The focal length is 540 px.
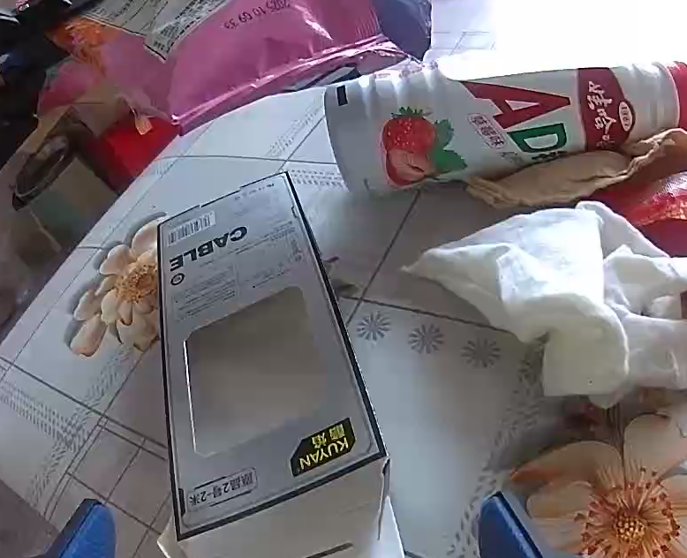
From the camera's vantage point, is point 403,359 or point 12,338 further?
point 12,338

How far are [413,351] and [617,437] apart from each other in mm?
93

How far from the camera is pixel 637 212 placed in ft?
0.713

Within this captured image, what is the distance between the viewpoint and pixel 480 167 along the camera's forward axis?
250mm

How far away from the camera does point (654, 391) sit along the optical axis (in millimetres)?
181

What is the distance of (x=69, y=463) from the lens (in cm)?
23.9

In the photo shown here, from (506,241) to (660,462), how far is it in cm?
10.4

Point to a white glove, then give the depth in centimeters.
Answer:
[582, 303], 15.6 centimeters

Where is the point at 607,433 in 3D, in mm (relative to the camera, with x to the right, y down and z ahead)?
(99, 53, 178)

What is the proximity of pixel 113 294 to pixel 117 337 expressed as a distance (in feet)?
0.123

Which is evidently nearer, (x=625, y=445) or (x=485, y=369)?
(x=625, y=445)

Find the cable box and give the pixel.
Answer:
(264, 382)

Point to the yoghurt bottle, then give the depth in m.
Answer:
(511, 126), 0.241 m

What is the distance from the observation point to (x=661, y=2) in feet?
1.338

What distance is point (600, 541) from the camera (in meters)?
0.153

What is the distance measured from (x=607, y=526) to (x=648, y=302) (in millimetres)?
86

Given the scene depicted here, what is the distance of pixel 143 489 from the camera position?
0.218 meters

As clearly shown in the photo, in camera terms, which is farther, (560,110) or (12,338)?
(12,338)

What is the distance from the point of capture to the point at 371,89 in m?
0.249

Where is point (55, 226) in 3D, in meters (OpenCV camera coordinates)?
(-0.693, -0.149, 1.189)
